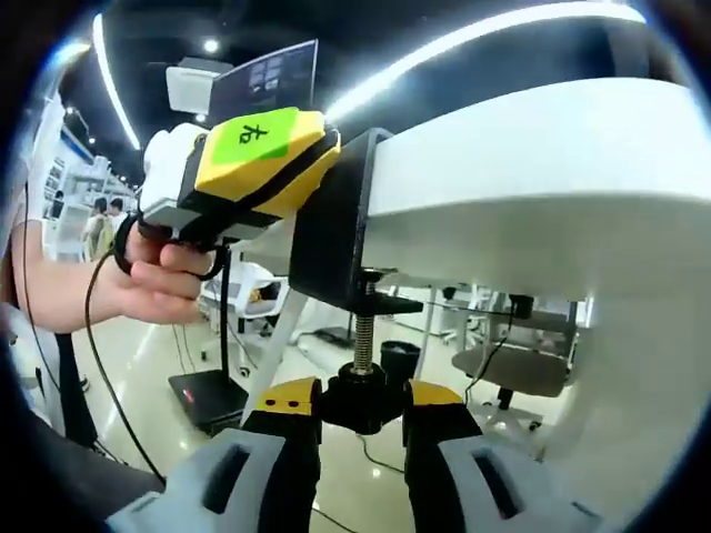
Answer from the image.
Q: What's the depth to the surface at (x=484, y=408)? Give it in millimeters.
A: 882
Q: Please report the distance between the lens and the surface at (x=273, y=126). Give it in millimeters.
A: 58
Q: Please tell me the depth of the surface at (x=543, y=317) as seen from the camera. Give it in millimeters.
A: 880
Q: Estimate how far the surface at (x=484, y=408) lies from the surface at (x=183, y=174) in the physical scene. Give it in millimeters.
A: 1265
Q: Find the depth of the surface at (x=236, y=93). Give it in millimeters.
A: 719
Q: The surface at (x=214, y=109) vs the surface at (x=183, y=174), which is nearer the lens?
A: surface at (x=183, y=174)
